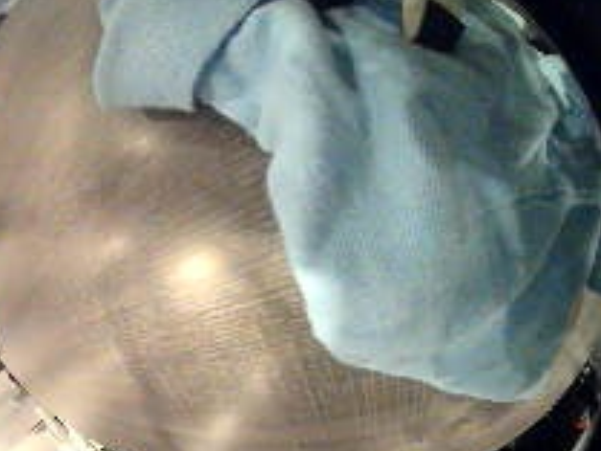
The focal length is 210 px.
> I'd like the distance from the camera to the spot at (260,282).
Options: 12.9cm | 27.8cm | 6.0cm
6.0cm
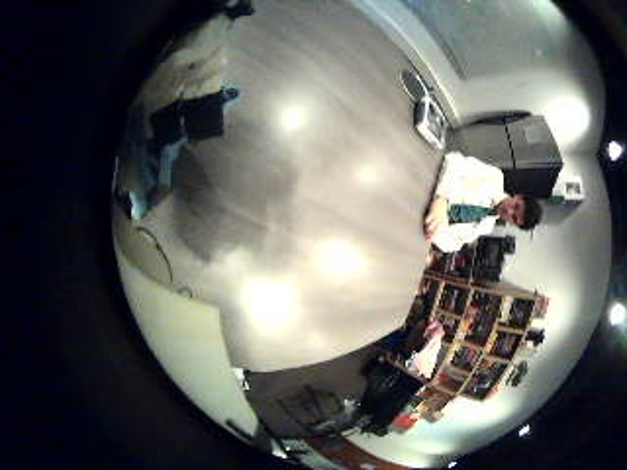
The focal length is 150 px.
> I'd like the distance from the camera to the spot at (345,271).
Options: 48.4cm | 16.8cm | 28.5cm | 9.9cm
28.5cm
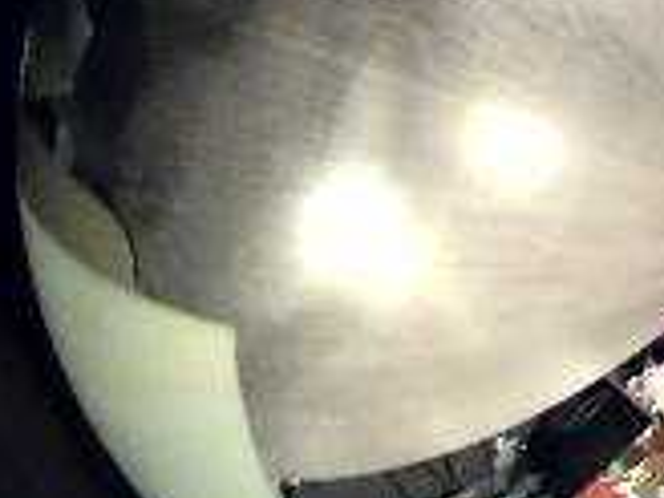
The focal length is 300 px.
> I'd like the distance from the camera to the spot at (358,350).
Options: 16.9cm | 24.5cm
16.9cm
